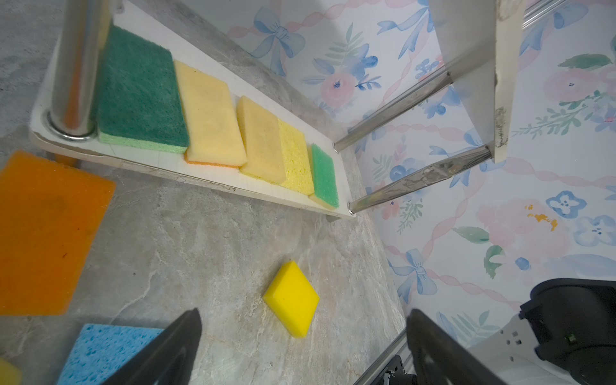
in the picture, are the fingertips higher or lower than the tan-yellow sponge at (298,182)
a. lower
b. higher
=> a. lower
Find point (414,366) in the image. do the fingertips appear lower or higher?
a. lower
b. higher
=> b. higher
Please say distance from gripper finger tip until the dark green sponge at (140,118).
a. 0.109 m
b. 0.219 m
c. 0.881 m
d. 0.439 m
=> b. 0.219 m
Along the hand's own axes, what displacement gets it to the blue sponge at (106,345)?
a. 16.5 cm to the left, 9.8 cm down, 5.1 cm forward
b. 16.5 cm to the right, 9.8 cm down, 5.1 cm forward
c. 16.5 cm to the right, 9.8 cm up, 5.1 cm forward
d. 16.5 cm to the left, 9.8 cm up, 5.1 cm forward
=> a. 16.5 cm to the left, 9.8 cm down, 5.1 cm forward
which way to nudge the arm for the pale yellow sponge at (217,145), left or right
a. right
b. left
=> b. left
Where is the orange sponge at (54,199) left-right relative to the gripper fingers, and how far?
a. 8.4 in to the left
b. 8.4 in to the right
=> a. 8.4 in to the left
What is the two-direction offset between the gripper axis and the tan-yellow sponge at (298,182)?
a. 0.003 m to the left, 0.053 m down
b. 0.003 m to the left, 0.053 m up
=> a. 0.003 m to the left, 0.053 m down
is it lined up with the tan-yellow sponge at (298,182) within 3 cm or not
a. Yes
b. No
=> b. No
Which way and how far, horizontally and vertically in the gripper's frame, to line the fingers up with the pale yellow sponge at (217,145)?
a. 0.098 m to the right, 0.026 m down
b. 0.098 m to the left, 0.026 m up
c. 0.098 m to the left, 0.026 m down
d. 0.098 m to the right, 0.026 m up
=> b. 0.098 m to the left, 0.026 m up
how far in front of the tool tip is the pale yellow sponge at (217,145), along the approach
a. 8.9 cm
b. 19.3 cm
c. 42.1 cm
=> b. 19.3 cm
